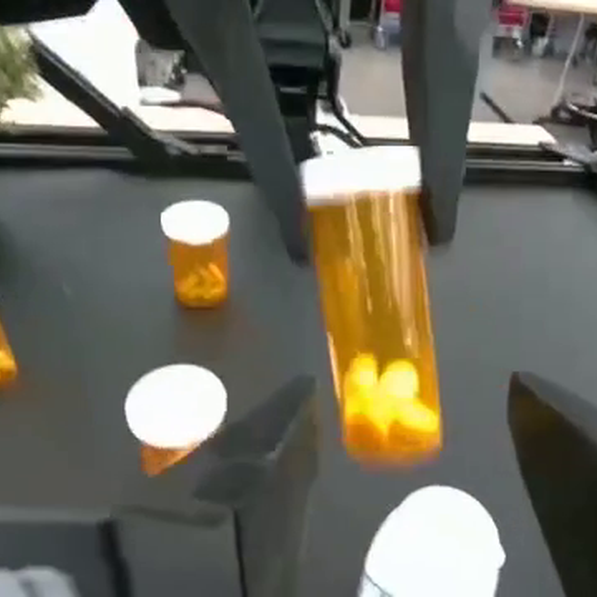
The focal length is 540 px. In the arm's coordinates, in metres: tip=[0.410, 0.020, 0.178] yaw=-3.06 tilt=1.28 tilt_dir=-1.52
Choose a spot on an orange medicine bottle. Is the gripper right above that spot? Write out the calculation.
Orange medicine bottle: at (377, 332)
Spot straight below the gripper: (411, 403)
Error right in the image ≈ -0.008 m
Error up in the image ≈ 0.009 m
Image right, in the arm's axes = (cos(yaw), sin(yaw)) = (cos(-3.06), sin(-3.06)) = (-0.997, -0.082)
Image up, in the arm's axes = (-sin(yaw), cos(yaw)) = (0.082, -0.997)
Move = error right × image right + error up × image up = -0.008 × (-0.997, -0.082) + 0.009 × (0.082, -0.997) = (0.009, -0.008) m
Goal = tip + move = (0.410, 0.020) + (0.009, -0.008) = (0.419, 0.012) m
Distance to move = √(0.009² + (-0.008)²) = 0.012 m
Lined up (within 0.02 m)? 0.012 < 0.02, so yes
